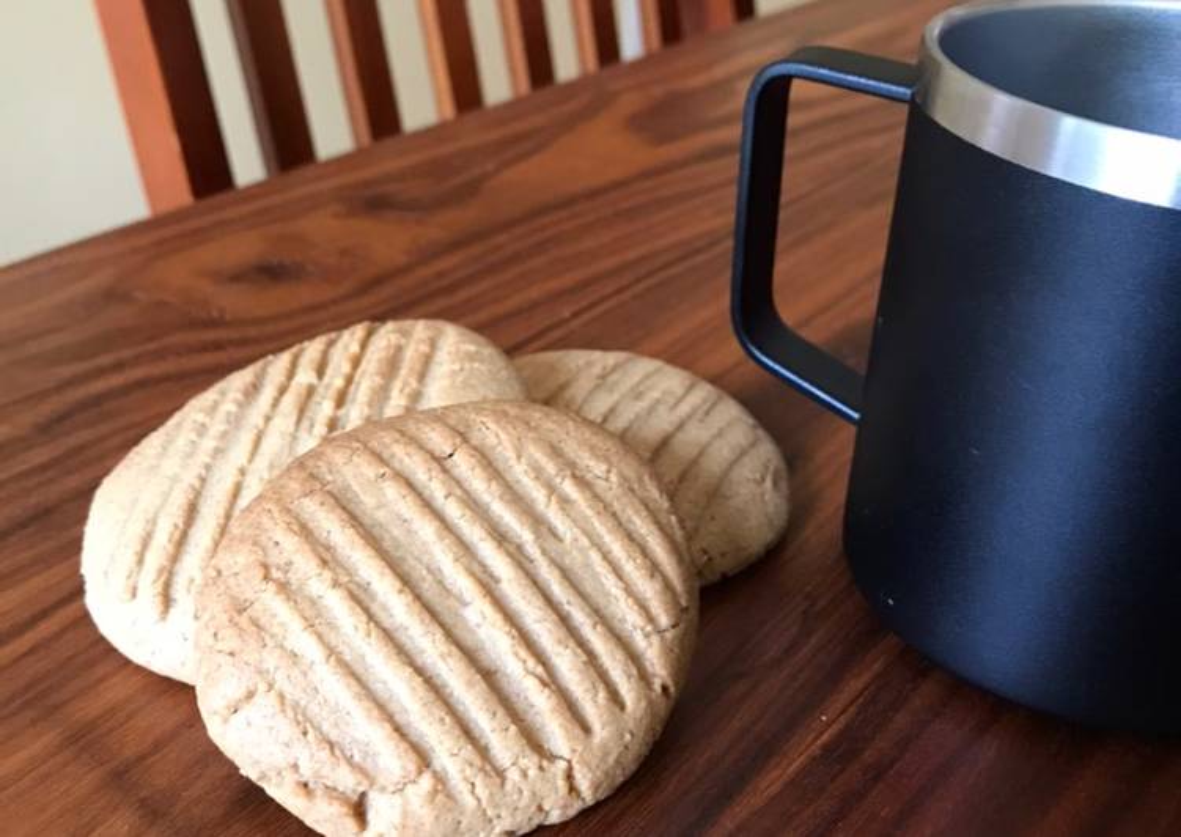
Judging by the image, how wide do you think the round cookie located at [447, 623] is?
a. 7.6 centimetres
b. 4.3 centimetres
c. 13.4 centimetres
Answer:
a
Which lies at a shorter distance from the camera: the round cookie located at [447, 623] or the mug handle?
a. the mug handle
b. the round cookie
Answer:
b
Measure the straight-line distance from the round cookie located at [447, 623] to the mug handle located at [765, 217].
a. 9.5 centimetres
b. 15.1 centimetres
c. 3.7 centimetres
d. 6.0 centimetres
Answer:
a
